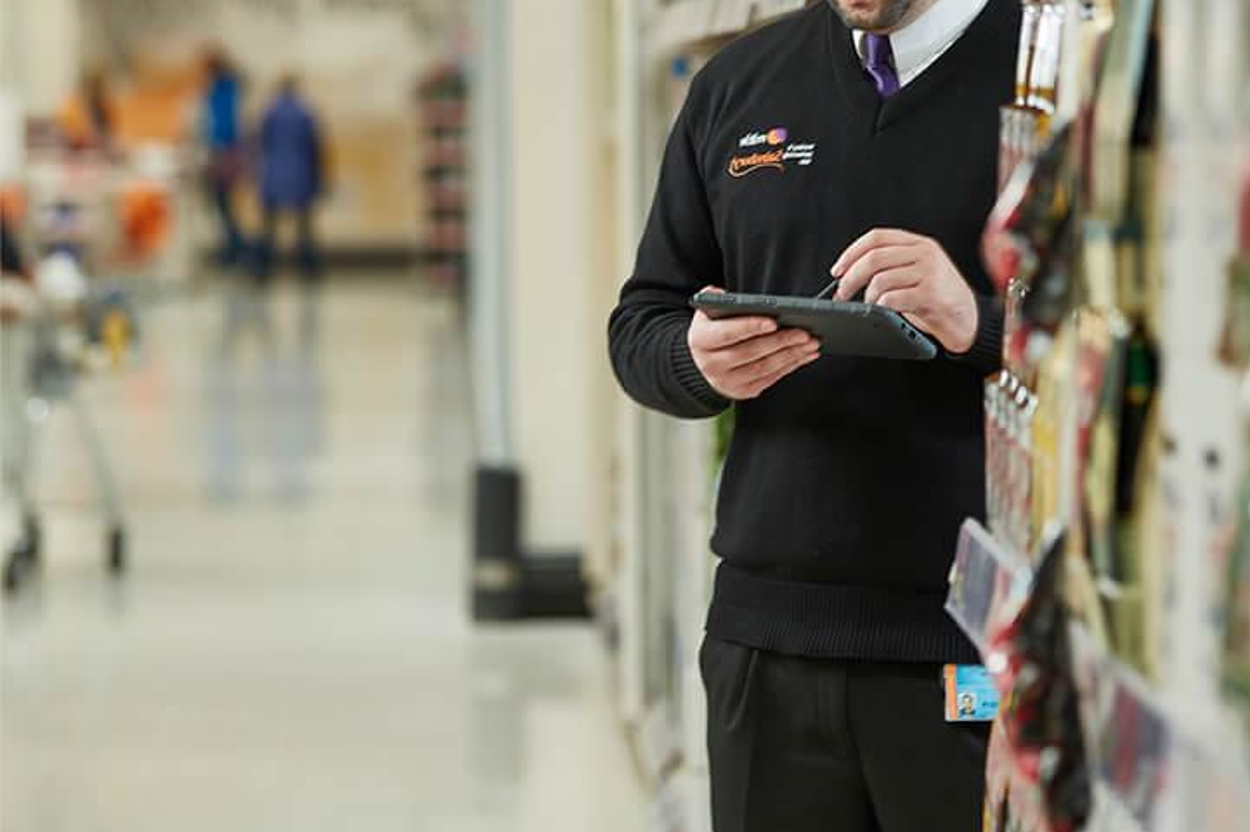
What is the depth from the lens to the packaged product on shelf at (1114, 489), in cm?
312.3
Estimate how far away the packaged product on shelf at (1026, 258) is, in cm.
326.7
